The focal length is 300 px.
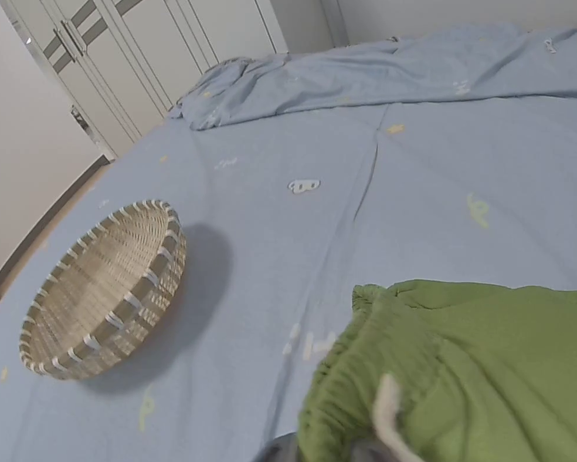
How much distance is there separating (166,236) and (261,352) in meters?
0.17

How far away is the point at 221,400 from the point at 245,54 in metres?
1.30

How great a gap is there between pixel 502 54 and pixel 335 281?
0.55 m

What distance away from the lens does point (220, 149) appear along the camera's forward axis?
0.69 metres

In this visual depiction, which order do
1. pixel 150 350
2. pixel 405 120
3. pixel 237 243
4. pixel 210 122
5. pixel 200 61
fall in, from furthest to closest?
pixel 200 61 > pixel 210 122 > pixel 405 120 > pixel 237 243 > pixel 150 350

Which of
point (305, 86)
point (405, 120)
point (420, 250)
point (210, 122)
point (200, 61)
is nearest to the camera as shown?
point (420, 250)

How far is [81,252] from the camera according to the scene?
46.1 centimetres

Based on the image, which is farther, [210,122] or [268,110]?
[210,122]

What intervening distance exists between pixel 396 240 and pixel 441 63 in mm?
433

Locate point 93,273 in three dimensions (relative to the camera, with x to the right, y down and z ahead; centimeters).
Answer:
(-33.3, 6.0, 47.1)

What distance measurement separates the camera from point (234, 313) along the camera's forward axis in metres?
0.33

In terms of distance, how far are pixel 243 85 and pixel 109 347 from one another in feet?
2.52

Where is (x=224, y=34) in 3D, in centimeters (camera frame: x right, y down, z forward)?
(-26.9, -80.8, 116.2)

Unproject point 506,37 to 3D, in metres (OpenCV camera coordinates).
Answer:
(0.432, -0.422, 0.494)

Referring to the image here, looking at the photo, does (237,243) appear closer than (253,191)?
Yes

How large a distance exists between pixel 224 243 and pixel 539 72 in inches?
24.46

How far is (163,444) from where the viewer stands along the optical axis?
25.0 cm

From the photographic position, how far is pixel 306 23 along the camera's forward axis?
1.21 meters

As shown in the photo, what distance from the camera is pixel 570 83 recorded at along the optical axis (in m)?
0.39

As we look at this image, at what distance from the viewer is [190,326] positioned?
13.59 inches

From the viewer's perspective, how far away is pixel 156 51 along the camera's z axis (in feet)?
4.34

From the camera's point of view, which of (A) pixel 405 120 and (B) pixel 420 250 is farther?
(A) pixel 405 120

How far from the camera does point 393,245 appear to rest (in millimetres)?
314
